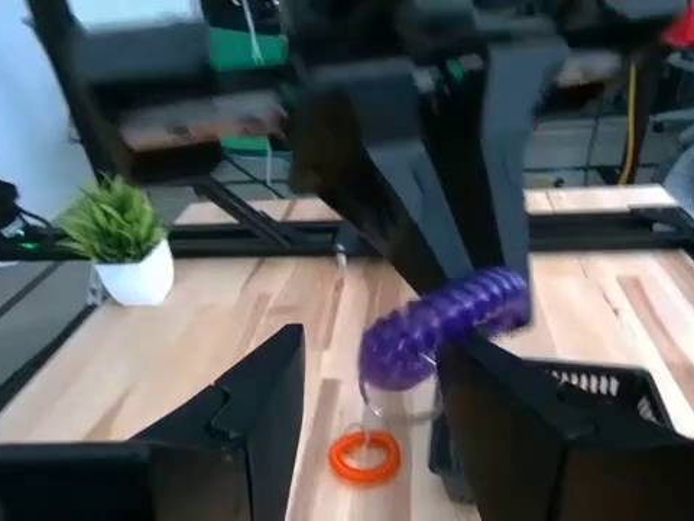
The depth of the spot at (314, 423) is 0.411 metres.
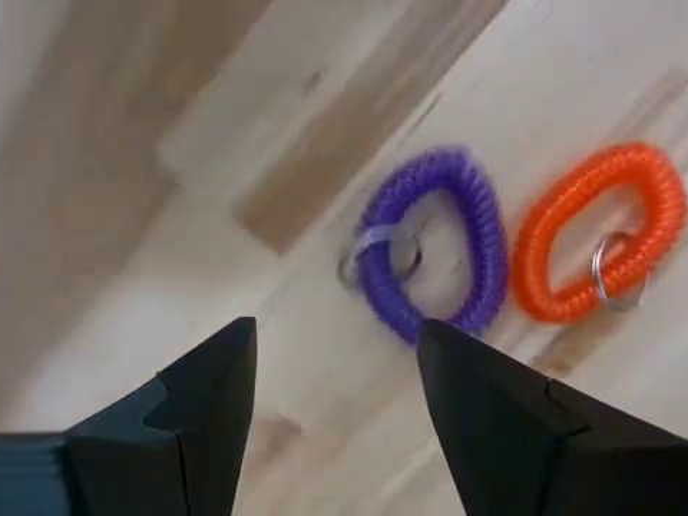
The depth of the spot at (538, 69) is 0.136 metres.
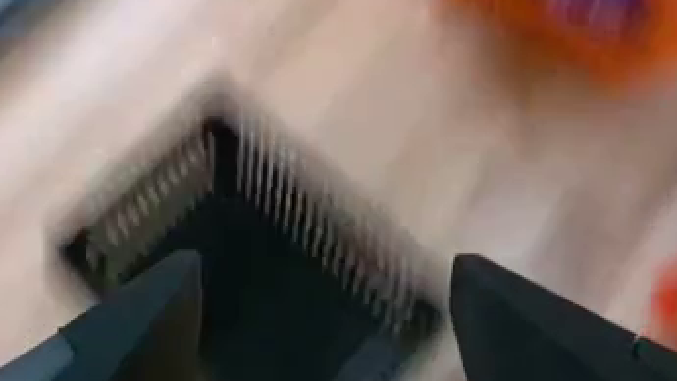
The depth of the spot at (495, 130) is 0.370 metres.
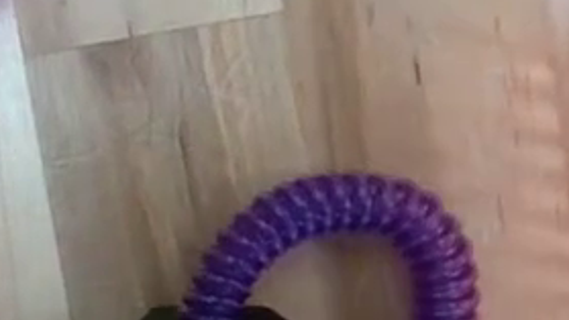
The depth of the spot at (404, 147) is 0.117 metres.
